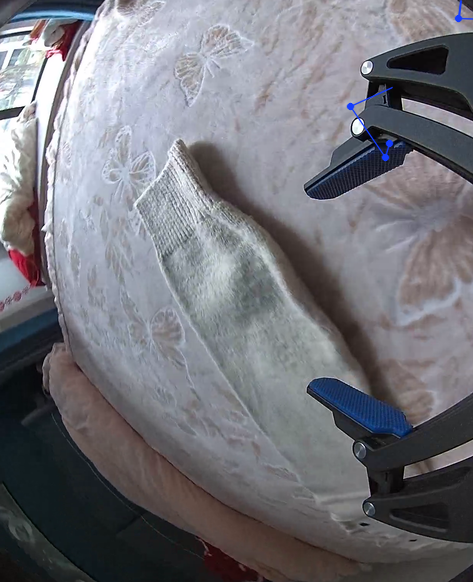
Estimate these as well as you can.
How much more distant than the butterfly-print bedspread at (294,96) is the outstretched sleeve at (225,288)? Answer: Approx. 8.3 cm.
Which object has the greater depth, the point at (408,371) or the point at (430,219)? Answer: The point at (408,371).
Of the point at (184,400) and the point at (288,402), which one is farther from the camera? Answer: The point at (184,400).
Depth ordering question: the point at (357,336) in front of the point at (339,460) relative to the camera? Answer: Yes.
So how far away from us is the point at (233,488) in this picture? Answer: Approx. 40.4 cm.
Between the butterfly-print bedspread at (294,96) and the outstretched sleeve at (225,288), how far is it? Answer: Approx. 14.2 cm.
